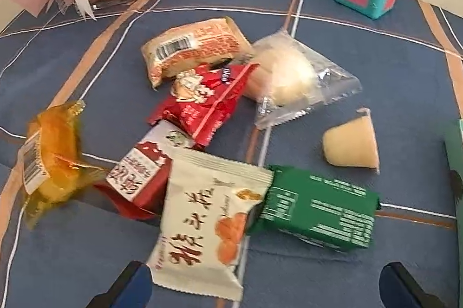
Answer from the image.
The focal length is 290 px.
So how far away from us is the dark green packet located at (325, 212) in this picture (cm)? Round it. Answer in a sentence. The distance between the lens and the dark green packet located at (325, 212) is 17 centimeters.
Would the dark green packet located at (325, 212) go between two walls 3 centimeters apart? no
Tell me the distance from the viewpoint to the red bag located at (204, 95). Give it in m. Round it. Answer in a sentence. The distance between the lens and the red bag located at (204, 95) is 0.19 meters.
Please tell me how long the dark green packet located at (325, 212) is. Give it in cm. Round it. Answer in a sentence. The longest measurement of the dark green packet located at (325, 212) is around 7 centimeters.
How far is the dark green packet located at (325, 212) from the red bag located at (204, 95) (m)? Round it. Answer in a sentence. The vector from the dark green packet located at (325, 212) to the red bag located at (204, 95) has a length of 0.11 meters.
